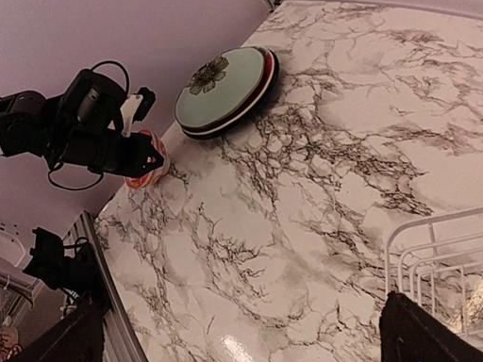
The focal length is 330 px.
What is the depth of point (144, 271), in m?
0.501
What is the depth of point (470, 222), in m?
0.264
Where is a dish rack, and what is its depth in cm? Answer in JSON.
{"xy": [472, 265], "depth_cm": 24.2}
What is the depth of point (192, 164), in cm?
57.8
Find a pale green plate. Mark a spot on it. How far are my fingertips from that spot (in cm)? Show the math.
Where the fingertips would meet: pixel (240, 323), depth: about 9.4 cm
Pale green plate: pixel (222, 85), depth: about 60.6 cm
Ahead = object depth - fingertip depth = 60.6 - 9.4 = 51.2 cm
Right of the fingertips: about -2.8 cm
Down from the fingertips: about -19.1 cm
Straight-line distance = sqrt(ahead^2 + right^2 + down^2) = sqrt(51.2^2 + (-2.8)^2 + (-19.1)^2) = 54.7 cm
